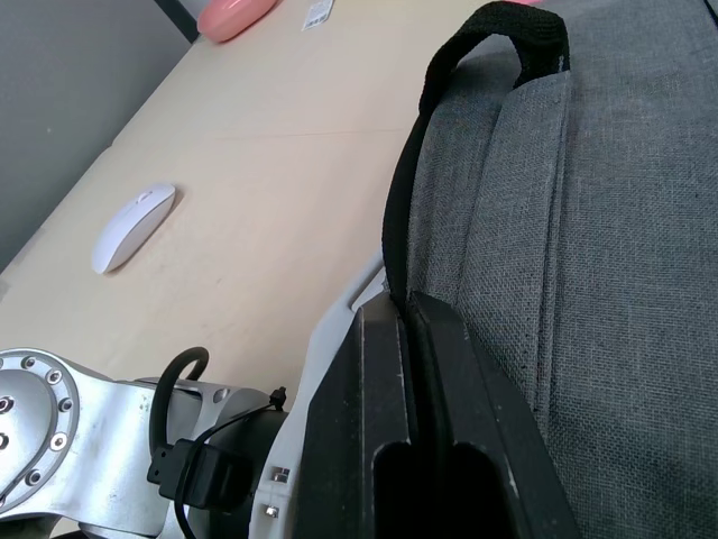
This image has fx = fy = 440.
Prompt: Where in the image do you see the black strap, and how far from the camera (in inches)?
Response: (434, 84), 5 in

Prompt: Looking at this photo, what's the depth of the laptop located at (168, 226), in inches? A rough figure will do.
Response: Laptop not visible.

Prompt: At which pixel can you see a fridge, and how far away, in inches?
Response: Not visible.

